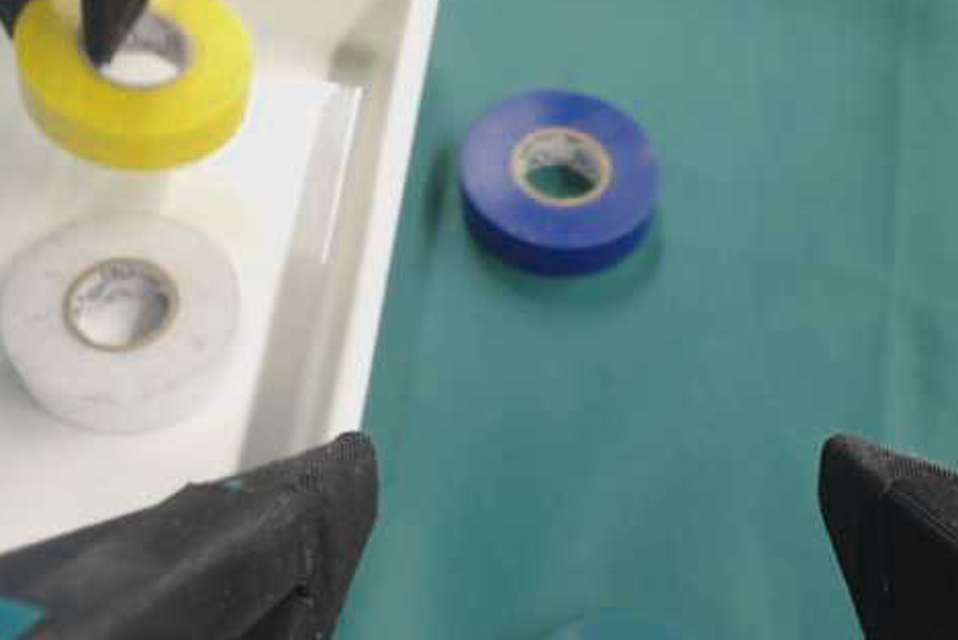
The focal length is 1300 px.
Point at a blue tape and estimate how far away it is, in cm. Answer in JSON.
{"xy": [566, 234], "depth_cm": 46.8}
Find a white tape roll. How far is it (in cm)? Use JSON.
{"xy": [117, 305], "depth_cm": 44.7}
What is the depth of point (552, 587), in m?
0.422
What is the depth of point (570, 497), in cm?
43.9
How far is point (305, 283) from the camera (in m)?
0.467
